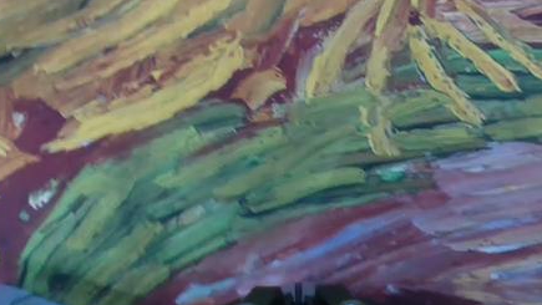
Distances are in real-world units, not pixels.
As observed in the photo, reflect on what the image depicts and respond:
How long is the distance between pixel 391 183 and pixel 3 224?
0.19 meters

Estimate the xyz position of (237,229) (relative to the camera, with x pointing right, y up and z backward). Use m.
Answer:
(-0.016, -0.037, -0.275)

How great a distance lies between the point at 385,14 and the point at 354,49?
0.076 ft

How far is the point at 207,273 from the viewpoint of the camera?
0.28 meters

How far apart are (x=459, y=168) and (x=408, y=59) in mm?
59

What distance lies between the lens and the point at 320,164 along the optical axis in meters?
0.27

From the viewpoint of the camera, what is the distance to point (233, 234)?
0.902 ft

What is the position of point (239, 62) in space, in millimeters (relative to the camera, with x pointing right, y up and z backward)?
(-15, 44, -277)

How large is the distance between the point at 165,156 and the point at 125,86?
0.04 m

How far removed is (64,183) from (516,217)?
0.719 ft

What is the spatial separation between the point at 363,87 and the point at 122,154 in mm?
122

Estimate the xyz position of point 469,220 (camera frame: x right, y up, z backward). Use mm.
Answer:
(96, -33, -268)

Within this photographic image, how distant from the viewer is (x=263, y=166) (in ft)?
0.90

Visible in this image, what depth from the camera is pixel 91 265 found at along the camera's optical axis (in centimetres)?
27.8

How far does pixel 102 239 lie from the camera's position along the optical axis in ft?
0.91

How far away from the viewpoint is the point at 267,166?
27.5cm

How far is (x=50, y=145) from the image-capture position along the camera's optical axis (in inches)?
11.07

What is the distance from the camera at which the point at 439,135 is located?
27.0 cm
